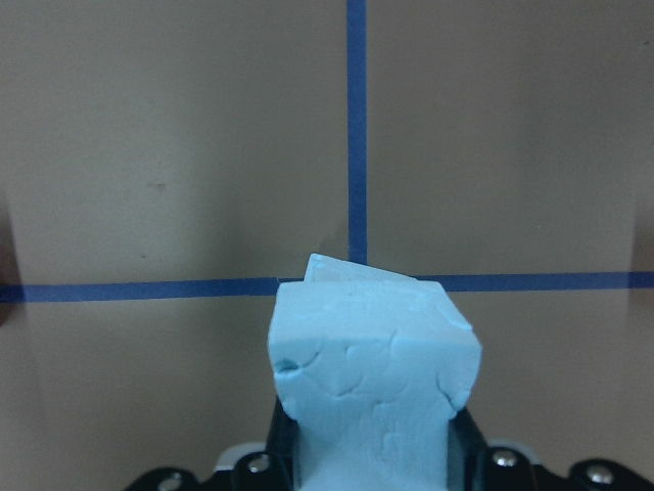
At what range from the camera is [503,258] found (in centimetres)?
26.9

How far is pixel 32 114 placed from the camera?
0.819ft

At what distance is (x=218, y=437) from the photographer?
28.7 cm

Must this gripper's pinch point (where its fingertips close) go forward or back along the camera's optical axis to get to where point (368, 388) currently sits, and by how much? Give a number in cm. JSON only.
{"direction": "back", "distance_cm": 2.4}

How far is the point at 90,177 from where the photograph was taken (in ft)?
0.842

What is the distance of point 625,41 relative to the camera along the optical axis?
247 millimetres

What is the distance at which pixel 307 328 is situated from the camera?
0.454 feet

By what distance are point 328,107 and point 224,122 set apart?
5.6 cm

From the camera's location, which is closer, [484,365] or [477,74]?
[477,74]

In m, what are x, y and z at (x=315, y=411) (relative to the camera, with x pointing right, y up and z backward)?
(-0.004, -0.048, -0.138)

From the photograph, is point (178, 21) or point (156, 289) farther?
point (156, 289)

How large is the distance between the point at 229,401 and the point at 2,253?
6.01 inches

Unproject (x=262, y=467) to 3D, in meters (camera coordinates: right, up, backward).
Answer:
(-0.016, -0.051, -0.110)

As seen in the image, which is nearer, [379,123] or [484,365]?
[379,123]

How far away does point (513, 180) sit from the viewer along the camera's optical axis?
26.1 cm

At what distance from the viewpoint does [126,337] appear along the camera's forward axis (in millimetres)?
274

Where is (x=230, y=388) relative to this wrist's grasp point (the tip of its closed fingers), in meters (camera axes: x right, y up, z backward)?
(-0.071, -0.026, -0.121)

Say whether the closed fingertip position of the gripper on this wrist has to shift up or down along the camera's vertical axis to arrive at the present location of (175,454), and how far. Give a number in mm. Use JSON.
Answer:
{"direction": "down", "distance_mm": 69}

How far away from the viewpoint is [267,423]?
285mm

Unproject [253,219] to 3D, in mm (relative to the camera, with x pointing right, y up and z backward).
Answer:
(-42, 16, -263)

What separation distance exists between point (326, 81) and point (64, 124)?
141mm

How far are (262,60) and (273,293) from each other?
0.411 feet

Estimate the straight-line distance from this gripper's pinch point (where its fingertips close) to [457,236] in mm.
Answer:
137

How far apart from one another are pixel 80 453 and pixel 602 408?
31.9cm

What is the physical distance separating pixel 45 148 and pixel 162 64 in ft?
0.257
